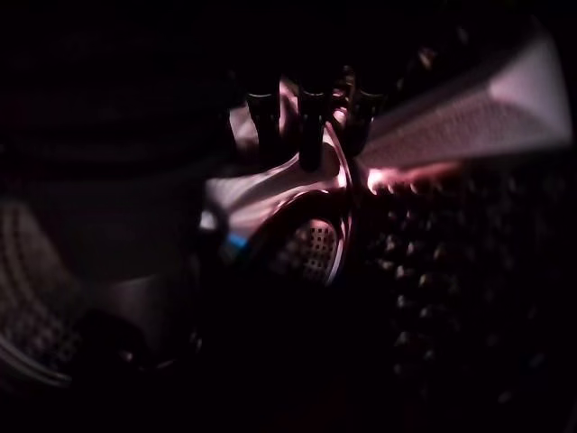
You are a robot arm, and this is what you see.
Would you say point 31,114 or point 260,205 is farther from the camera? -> point 260,205
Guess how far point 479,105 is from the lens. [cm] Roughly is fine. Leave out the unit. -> 14
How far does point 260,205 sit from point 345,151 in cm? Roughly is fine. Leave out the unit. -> 5
